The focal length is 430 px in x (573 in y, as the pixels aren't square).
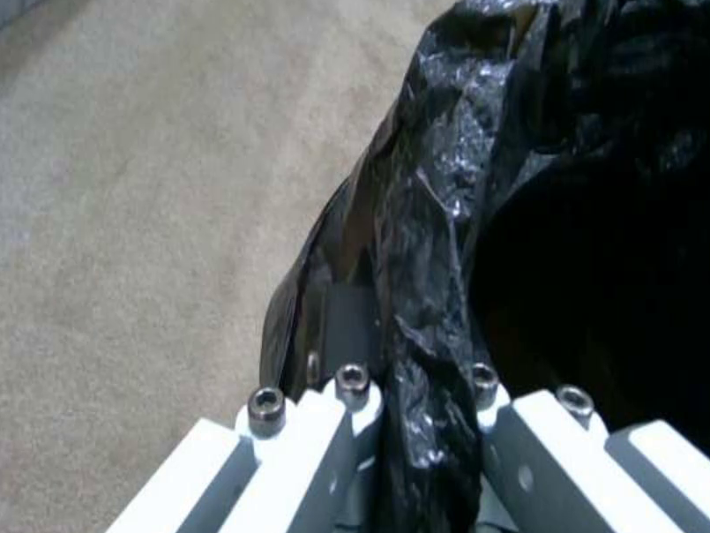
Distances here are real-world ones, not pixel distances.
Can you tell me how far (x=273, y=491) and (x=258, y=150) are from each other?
23.60 inches

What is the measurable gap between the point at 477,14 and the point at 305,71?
0.69 m

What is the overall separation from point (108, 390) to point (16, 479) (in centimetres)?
8.6

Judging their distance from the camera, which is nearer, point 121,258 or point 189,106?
point 121,258

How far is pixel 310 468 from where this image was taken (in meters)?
0.07

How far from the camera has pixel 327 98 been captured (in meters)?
0.75

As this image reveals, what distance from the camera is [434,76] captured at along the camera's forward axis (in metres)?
0.11

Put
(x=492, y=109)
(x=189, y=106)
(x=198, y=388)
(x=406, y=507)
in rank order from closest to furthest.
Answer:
(x=406, y=507), (x=492, y=109), (x=198, y=388), (x=189, y=106)

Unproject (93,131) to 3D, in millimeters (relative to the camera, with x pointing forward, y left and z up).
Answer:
(531, 325, 127)

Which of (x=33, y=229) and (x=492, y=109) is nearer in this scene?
(x=492, y=109)

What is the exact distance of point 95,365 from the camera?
1.352 feet

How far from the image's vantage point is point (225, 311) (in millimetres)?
495

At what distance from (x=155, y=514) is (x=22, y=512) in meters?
0.39

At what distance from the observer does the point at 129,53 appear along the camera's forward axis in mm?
613

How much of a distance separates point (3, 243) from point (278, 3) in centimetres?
57.8

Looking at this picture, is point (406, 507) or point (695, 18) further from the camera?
point (695, 18)

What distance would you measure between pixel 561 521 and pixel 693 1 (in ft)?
0.53

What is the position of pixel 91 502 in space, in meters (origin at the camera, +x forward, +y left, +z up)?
(0.364, 0.228, -0.153)

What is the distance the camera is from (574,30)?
5.31 inches

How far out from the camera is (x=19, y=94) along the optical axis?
51.0 cm

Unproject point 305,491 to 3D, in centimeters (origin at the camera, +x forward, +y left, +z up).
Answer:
(6.7, 0.8, -2.7)

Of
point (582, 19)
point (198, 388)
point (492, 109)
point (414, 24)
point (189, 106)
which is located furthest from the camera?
point (414, 24)

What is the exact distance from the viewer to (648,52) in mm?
166
